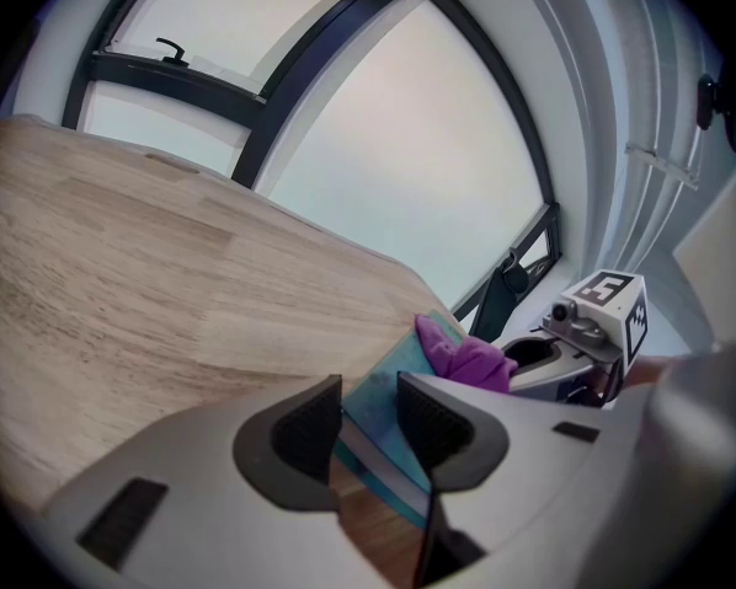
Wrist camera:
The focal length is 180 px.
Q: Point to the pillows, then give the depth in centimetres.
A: The camera can't see the pillows from here.
